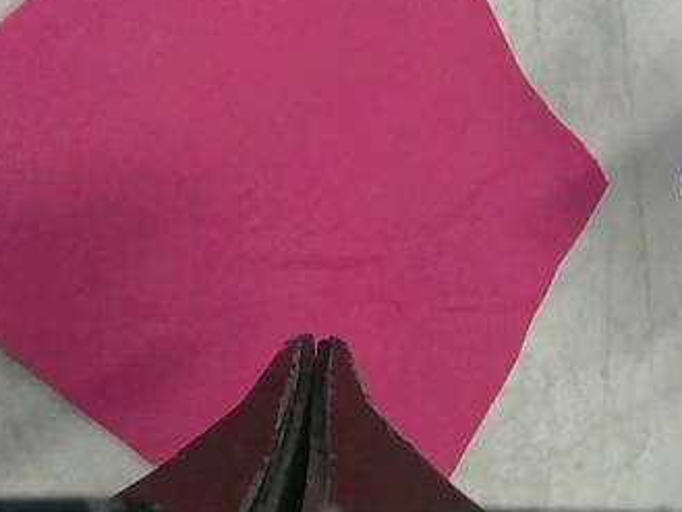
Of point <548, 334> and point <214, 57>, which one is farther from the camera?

point <548, 334>

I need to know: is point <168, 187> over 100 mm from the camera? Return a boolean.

true

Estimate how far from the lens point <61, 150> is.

215 mm

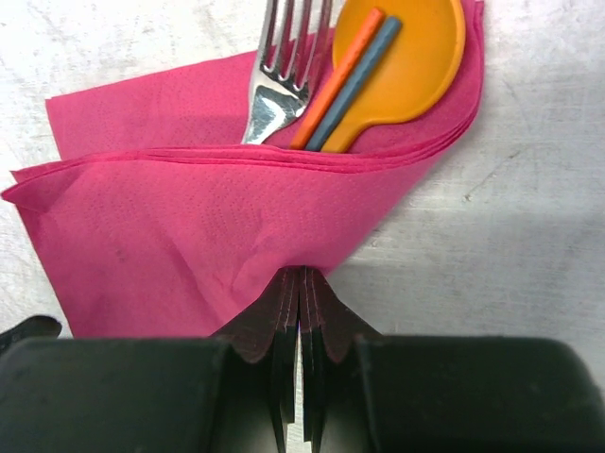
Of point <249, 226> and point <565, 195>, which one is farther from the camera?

point <249, 226>

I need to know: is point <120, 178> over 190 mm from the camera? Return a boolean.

false

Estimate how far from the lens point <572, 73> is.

104 mm

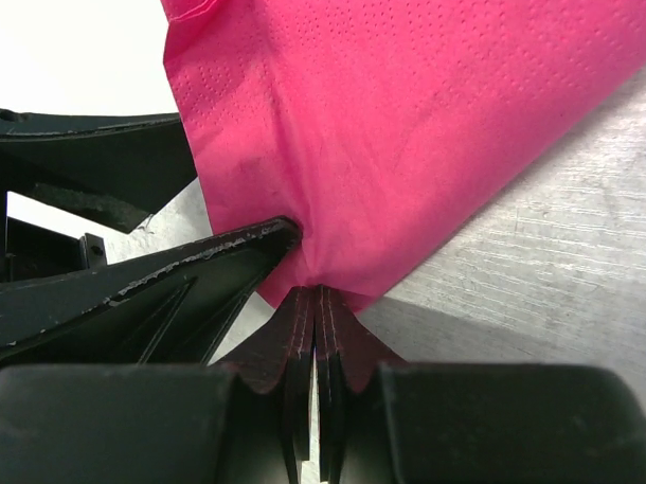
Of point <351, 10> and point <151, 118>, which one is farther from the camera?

point <151, 118>

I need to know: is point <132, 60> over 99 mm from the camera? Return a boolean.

true

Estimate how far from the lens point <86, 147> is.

152 mm

